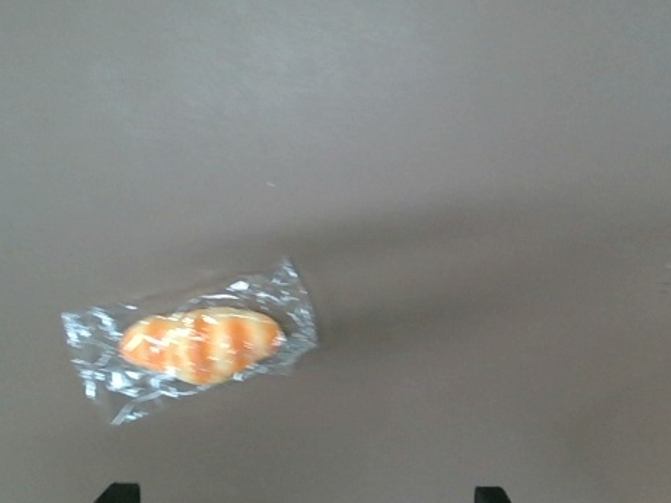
1. Compared with the jaws, is the wrapped pastry on the left or the right?
It's left for the wrapped pastry.
